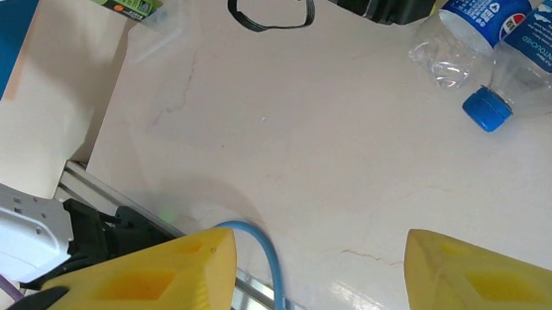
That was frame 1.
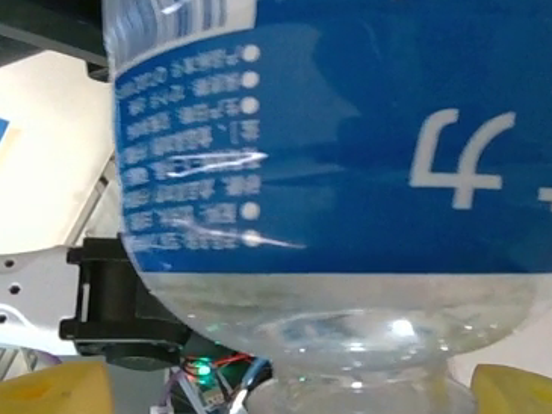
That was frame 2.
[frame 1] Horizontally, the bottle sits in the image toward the right.
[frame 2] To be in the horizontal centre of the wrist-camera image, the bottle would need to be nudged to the left.
